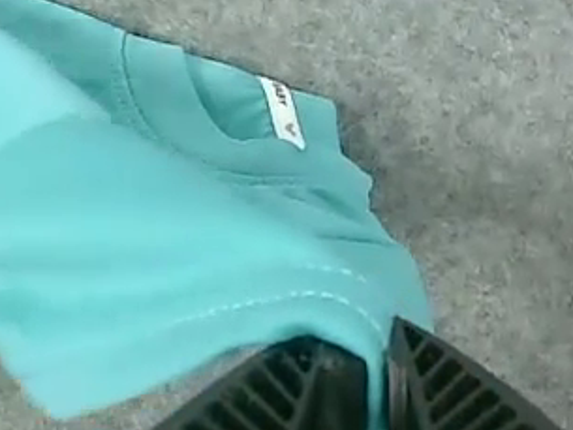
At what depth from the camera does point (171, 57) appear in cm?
30.6

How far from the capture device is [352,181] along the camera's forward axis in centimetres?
28.5

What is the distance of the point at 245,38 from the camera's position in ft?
1.078

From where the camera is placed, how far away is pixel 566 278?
331 mm

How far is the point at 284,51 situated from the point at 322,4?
0.025 meters

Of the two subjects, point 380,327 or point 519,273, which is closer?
point 380,327

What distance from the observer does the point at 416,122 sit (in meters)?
0.333

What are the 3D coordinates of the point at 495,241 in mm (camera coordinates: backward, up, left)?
(-331, -11, -83)

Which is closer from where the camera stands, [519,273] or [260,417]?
[260,417]

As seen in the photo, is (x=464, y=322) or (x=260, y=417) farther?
(x=464, y=322)

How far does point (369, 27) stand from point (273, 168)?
8.7 cm

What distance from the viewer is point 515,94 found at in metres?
0.339

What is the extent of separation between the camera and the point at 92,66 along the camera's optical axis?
0.292 metres

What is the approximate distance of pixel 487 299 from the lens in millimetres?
328

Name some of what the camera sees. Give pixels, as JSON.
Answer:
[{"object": "teal shirt", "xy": [132, 256]}]

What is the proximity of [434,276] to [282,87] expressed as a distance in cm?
9.4

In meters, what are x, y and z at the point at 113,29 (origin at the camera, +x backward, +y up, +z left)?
(-0.313, 0.066, 0.060)

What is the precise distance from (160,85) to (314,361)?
18.4 cm
